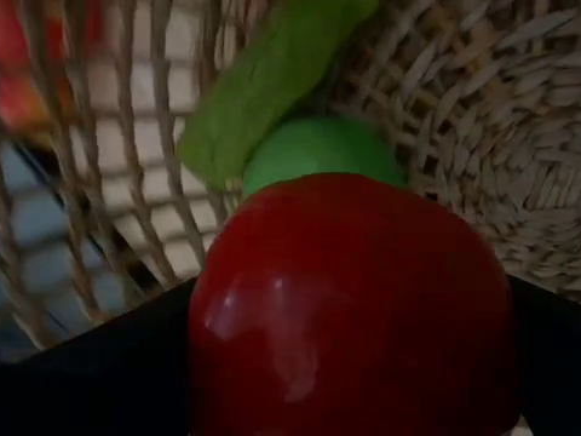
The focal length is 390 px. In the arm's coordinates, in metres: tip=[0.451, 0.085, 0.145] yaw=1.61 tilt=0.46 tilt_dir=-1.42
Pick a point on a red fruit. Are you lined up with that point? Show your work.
Red fruit: at (351, 328)
Where the gripper would land: (359, 290)
Gap right in the image: about 0.013 m (measured parallel to the ground, though from here the point appears left of the landing spot)
Gap up in the image: about 0.018 m (measured parallel to the ground, though from here the point appears below the landing spot)
Image right, in the arm's axes = (cos(yaw), sin(yaw)) = (cos(1.61), sin(1.61)) = (-0.039, 0.999)
Image up, in the arm's axes = (-sin(yaw), cos(yaw)) = (-0.999, -0.039)
Move = gap right * image right + gap up * image up = 0.013 * (-0.039, 0.999) + 0.018 * (-0.999, -0.039) = (-0.018, 0.012) m
Target = tip + move = (0.451, 0.085) + (-0.018, 0.012) = (0.433, 0.097) m
Distance to move = sqrt((-0.018)^2 + 0.012^2) = 0.022 m
Lined up (within 0.02 m)? 0.022 >= 0.02, so no
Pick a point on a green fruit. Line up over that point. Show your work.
Green fruit: at (314, 145)
Where the gripper would land: (359, 290)
Gap right in the image: about -0.049 m
Gap up in the image: about 0.023 m
Image right, in the arm's axes = (cos(yaw), sin(yaw)) = (cos(1.61), sin(1.61)) = (-0.039, 0.999)
Image up, in the arm's axes = (-sin(yaw), cos(yaw)) = (-0.999, -0.039)
Move = gap right * image right + gap up * image up = -0.049 * (-0.039, 0.999) + 0.023 * (-0.999, -0.039) = (-0.021, -0.050) m
Target = tip + move = (0.451, 0.085) + (-0.021, -0.050) = (0.430, 0.035) m
Distance to move = sqrt((-0.021)^2 + (-0.050)^2) = 0.054 m
Already lined up (within 0.02 m)? 0.054 >= 0.02, so no
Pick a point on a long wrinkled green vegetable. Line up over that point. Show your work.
Long wrinkled green vegetable: at (276, 72)
Where the gripper would land: (359, 290)
Gap right in the image: about -0.073 m
Gap up in the image: about 0.054 m
Image right, in the arm's axes = (cos(yaw), sin(yaw)) = (cos(1.61), sin(1.61)) = (-0.039, 0.999)
Image up, in the arm's axes = (-sin(yaw), cos(yaw)) = (-0.999, -0.039)
Move = gap right * image right + gap up * image up = -0.073 * (-0.039, 0.999) + 0.054 * (-0.999, -0.039) = (-0.051, -0.075) m
Target = tip + move = (0.451, 0.085) + (-0.051, -0.075) = (0.400, 0.010) m
Distance to move = sqrt((-0.051)^2 + (-0.075)^2) = 0.091 m
Already lined up (within 0.02 m)? 0.091 >= 0.02, so no
